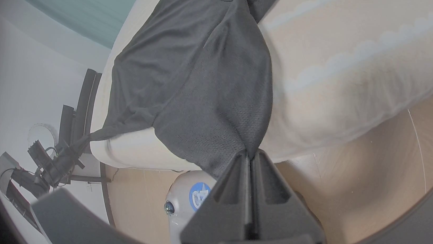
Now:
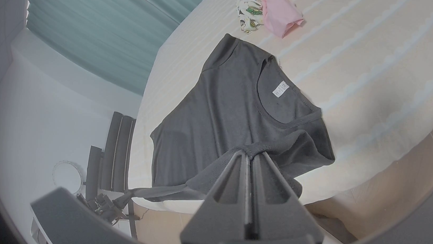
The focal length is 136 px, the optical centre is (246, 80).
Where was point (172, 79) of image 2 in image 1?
[138, 21]
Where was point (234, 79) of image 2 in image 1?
[191, 3]
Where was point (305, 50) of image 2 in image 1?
out of view
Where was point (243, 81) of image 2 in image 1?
[198, 2]
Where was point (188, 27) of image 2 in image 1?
out of view
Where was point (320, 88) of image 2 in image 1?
out of view
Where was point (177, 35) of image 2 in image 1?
out of view
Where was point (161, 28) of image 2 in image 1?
out of view
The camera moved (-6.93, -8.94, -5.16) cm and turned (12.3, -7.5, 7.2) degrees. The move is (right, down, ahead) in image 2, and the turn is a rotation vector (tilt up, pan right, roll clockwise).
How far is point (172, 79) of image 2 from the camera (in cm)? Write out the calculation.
In image 1: (138, 21)
Lens distortion: too large to triangulate
Estimated depth ≈ 65.2 cm
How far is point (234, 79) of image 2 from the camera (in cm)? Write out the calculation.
In image 1: (191, 3)
Lens distortion: too large to triangulate
Estimated depth ≈ 35.6 cm
